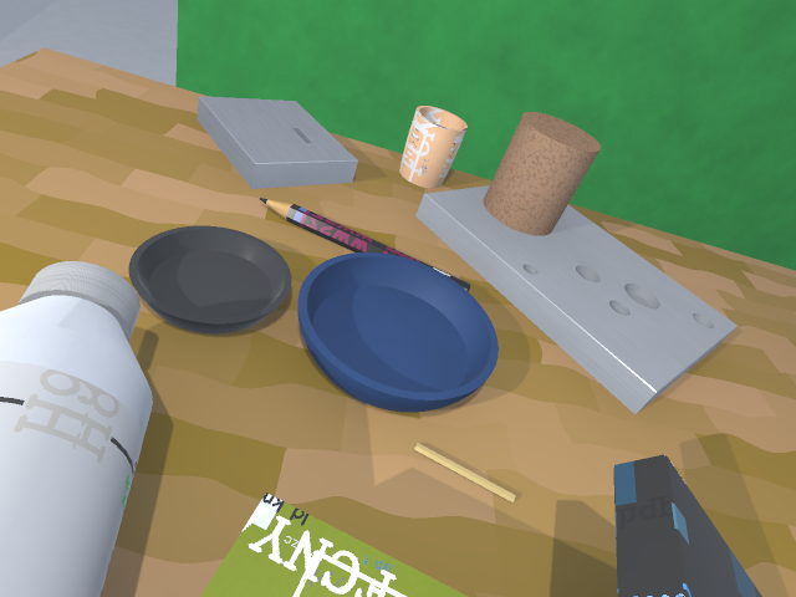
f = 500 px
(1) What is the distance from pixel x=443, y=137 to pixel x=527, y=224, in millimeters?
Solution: 82 mm
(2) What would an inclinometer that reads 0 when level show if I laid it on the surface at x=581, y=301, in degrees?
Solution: 0 degrees
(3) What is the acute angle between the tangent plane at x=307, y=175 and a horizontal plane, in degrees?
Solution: 90 degrees
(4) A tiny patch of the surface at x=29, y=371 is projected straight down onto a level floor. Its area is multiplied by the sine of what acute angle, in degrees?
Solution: 78 degrees
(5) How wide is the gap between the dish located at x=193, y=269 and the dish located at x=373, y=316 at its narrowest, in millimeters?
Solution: 5 mm
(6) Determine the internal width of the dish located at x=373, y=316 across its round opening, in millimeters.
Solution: 81 mm
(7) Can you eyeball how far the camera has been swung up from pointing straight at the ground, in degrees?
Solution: 53 degrees
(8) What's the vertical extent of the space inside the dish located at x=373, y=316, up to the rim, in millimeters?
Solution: 14 mm
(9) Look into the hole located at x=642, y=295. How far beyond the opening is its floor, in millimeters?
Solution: 6 mm
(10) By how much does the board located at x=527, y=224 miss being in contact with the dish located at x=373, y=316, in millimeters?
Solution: 42 mm
